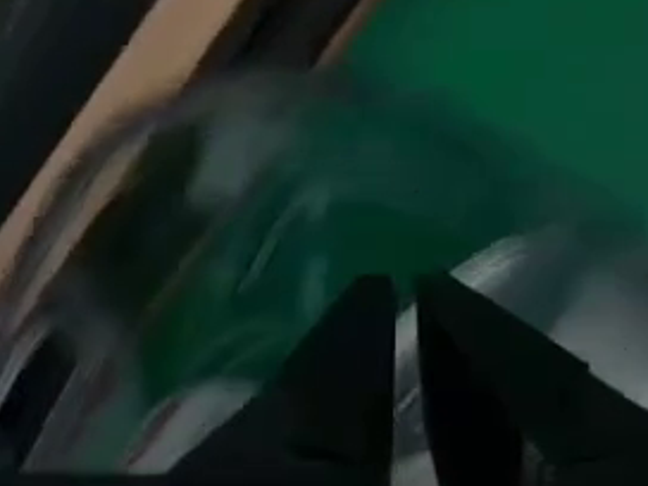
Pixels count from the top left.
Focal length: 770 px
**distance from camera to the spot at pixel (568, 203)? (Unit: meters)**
It's roughly 0.185 m from the lens.

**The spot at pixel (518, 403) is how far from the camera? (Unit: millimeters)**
Its depth is about 69 mm.

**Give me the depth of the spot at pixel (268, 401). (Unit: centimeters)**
Roughly 6.9 cm from the viewpoint.

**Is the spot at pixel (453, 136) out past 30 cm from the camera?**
No.

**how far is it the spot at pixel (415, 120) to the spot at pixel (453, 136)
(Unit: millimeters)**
Close to 10 mm.

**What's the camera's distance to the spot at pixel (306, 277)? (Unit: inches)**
Roughly 7.6 in.

